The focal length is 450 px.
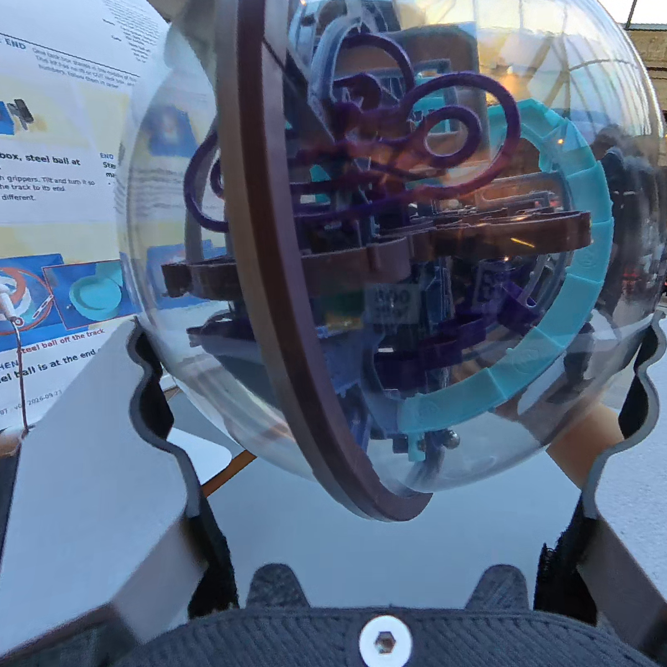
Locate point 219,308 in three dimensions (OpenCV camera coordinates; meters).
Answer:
(-0.021, -0.005, 0.092)

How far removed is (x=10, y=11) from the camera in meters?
0.34

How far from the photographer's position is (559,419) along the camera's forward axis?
0.321 feet

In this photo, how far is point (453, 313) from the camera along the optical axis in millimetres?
86

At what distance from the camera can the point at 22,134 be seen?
32.7 cm

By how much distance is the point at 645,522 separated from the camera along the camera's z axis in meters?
0.06

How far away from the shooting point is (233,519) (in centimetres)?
42.9

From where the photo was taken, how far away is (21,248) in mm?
320

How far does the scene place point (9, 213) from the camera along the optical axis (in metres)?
0.32

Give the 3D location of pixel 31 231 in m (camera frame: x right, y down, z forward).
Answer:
(-0.190, -0.066, 0.327)

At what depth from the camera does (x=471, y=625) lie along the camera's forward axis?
0.163 feet

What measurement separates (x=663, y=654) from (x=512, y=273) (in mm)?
63

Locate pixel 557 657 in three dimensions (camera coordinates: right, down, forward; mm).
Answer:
(25, 36, 45)
